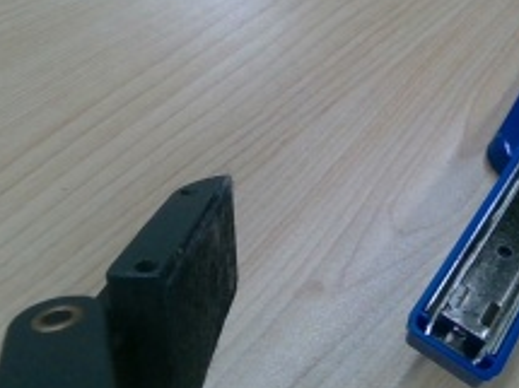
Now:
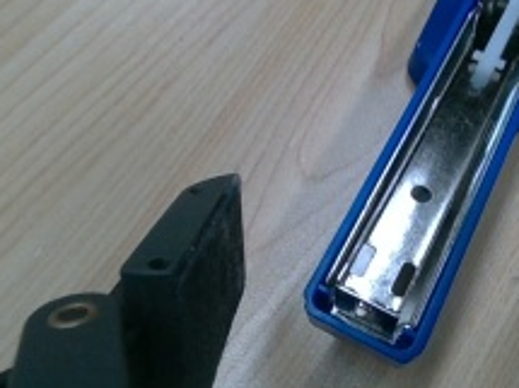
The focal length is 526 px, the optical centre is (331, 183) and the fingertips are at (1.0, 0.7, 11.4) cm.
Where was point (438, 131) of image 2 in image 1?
out of view
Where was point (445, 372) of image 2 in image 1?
out of view
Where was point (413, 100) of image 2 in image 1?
[500, 180]
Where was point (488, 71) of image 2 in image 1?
out of view
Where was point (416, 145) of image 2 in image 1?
[502, 215]
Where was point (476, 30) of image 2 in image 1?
out of view
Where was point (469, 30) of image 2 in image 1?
out of view
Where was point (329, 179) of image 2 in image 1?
[415, 235]
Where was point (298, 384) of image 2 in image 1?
out of view
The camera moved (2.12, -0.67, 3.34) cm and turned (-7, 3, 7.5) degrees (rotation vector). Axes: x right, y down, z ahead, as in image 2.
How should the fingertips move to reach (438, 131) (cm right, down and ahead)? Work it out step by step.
Same point in image 1: out of view, so can't triangulate
Estimated depth ~ 12.2 cm
Right of the camera = (x - centre x) * depth / focal length = (438 - 331) * 12.2 / 526 = 2.5 cm
Down from the camera = (y - centre y) * depth / focal length = (131 - 183) * 12.2 / 526 = -1.2 cm
From the fingertips = (right, down, depth) - fingertips = (2.5, -1.2, 12.2) - (1.0, 0.7, 11.4) = (1.5, -1.9, 0.8) cm
If I closed now, would that point be between the fingertips? maybe
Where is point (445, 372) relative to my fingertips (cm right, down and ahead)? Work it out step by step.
Same point in image 1: out of view, so can't triangulate
Estimated depth ~ 12.9 cm
Right of the camera = (x - centre x) * depth / focal length = (445 - 331) * 12.9 / 526 = 2.8 cm
Down from the camera = (y - centre y) * depth / focal length = (372 - 183) * 12.9 / 526 = 4.6 cm
From the fingertips = (right, down, depth) - fingertips = (2.8, 4.6, 12.9) - (1.0, 0.7, 11.4) = (1.8, 3.9, 1.5) cm
If I closed now, would that point be between the fingertips? no
